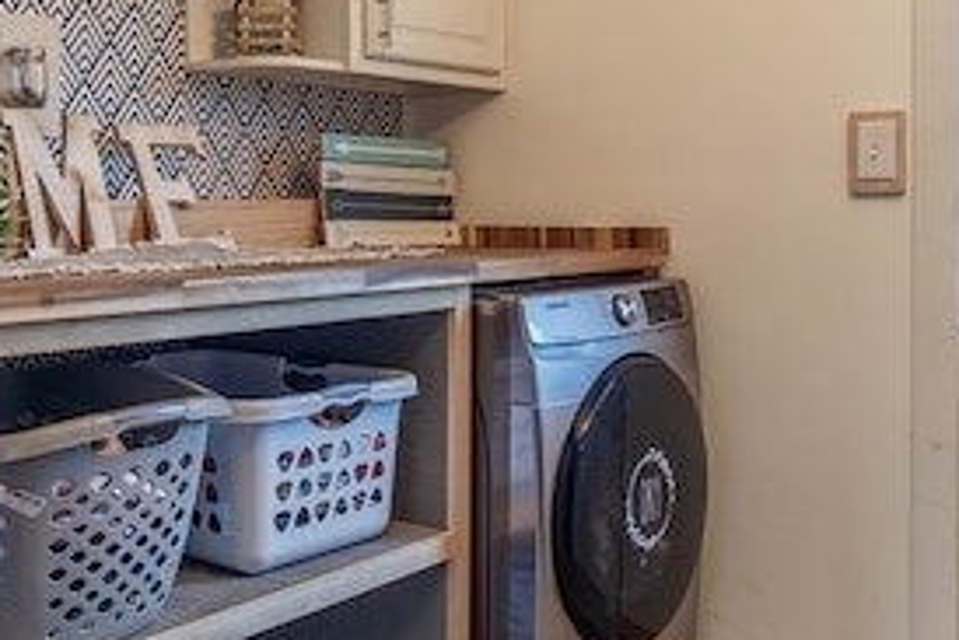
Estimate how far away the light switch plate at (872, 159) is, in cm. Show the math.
Edge pixels: (876, 110), (876, 197)
Real span ≈ 17.1 cm
Span in the image = 197 - 110 = 87 px
Focal length ≈ 1190 px
Distance from the camera = focal length · real span / span in the image = 1190 · 17.1 / 87 = 233.9 cm
